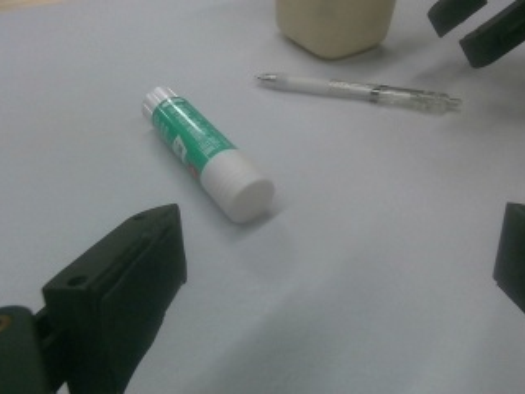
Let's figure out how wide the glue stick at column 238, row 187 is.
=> Approx. 2.3 cm
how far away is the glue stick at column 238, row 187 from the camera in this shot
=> Approx. 15.8 cm
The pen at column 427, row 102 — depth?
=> Approx. 26.2 cm
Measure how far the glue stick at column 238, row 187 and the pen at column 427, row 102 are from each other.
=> Approx. 17.2 cm
